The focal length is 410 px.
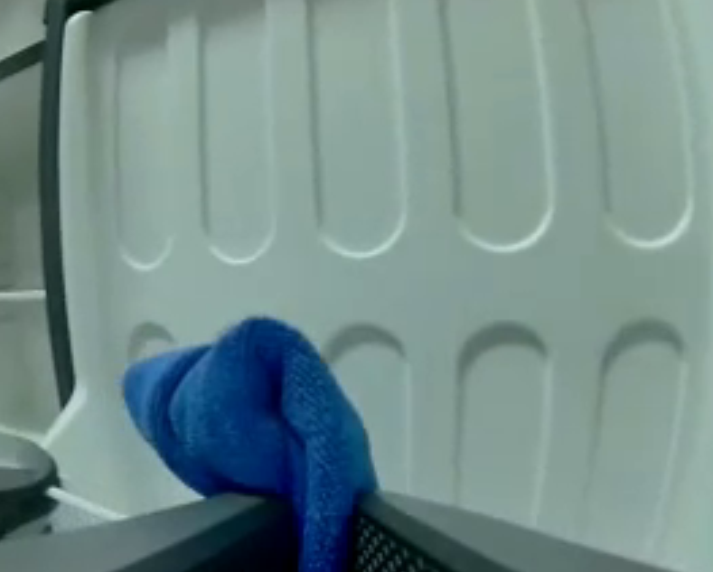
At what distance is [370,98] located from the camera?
166 millimetres

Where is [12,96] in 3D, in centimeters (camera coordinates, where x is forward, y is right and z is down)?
(29.3, -32.2, -18.2)

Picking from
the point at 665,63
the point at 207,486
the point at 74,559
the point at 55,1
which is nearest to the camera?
the point at 74,559

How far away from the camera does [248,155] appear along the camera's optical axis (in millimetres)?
184

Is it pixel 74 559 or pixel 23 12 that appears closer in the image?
pixel 74 559

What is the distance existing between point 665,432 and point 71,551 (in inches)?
8.00

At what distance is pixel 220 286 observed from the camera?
194 mm

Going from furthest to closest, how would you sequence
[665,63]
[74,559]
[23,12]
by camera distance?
[23,12] → [665,63] → [74,559]

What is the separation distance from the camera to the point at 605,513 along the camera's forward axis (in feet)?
0.51

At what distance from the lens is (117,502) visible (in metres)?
0.21

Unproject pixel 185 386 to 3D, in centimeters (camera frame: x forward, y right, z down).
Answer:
(9.8, -4.4, 2.6)

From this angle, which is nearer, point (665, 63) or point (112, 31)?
point (665, 63)

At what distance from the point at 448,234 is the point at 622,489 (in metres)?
0.14

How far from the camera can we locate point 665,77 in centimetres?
13.2

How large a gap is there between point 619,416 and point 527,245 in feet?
0.27

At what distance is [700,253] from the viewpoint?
0.447 ft

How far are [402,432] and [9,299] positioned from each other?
40.6 cm

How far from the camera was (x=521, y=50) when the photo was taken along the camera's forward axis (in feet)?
0.48

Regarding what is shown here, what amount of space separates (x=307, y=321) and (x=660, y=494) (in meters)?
0.18

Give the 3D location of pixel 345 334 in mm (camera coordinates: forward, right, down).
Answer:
(179, -5, 21)

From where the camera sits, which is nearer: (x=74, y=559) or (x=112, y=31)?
(x=74, y=559)

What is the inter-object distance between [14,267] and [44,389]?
0.660 ft

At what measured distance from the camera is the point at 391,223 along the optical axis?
169mm
